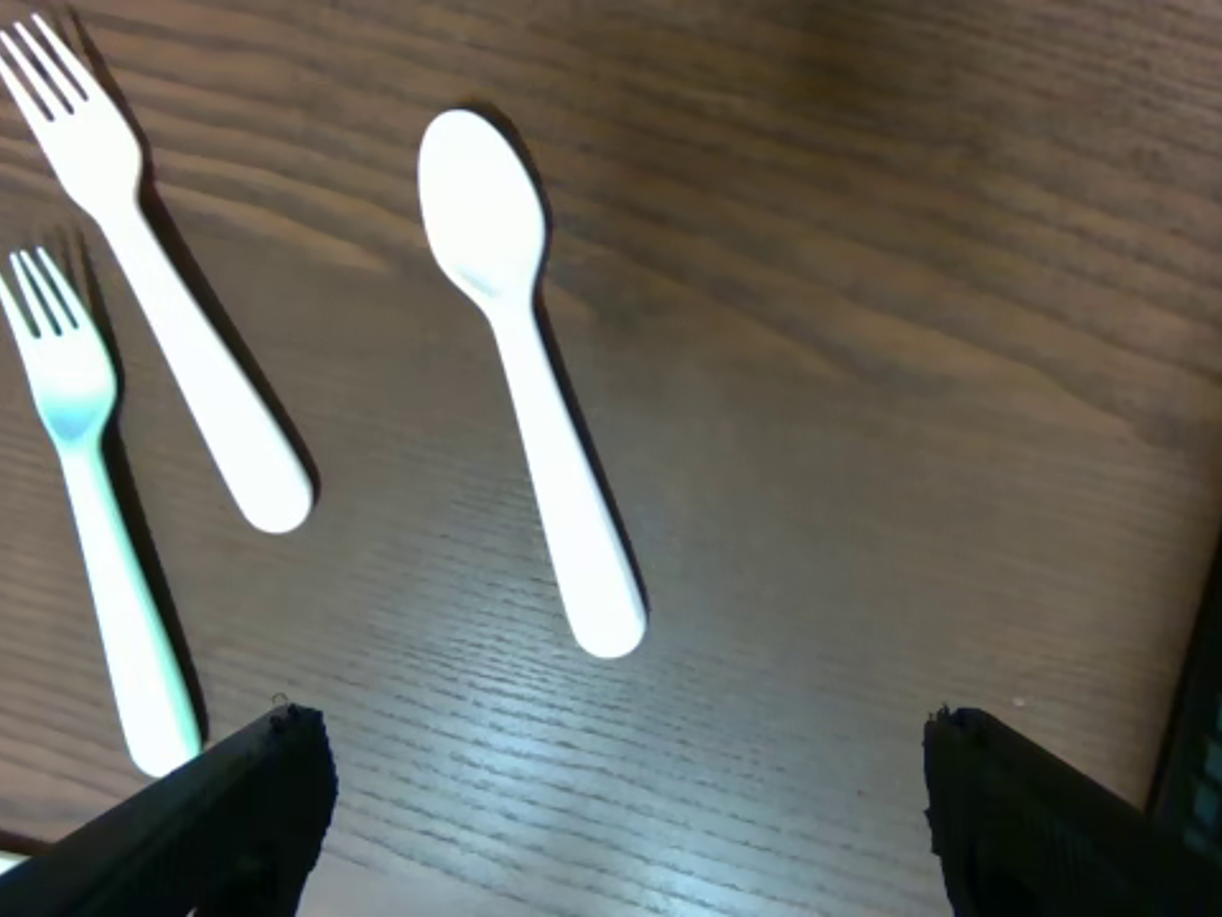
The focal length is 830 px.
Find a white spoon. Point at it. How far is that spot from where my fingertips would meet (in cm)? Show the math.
Where the fingertips would meet: pixel (611, 753), depth ≈ 9.5 cm
White spoon: pixel (525, 383), depth ≈ 23.9 cm
Ahead = object depth - fingertip depth = 23.9 - 9.5 = 14.4 cm
Right of the fingertips ≈ -2.6 cm
Down from the fingertips ≈ -5.6 cm
Straight-line distance = sqrt(ahead^2 + right^2 + down^2) = sqrt(14.4^2 + (-2.6)^2 + (-5.6)^2) = 15.7 cm
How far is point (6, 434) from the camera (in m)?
0.251
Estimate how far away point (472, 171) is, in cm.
23.2
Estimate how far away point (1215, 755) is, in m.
0.225
